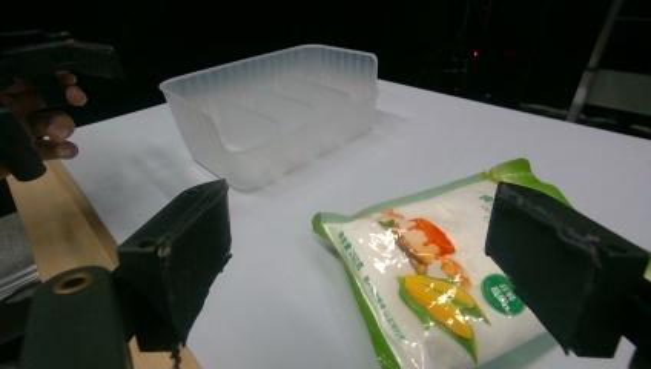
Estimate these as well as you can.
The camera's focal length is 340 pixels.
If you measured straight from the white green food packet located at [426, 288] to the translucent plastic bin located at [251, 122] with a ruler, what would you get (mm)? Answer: 262mm.
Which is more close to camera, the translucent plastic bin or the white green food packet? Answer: The white green food packet.
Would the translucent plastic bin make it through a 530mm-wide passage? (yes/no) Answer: Yes.
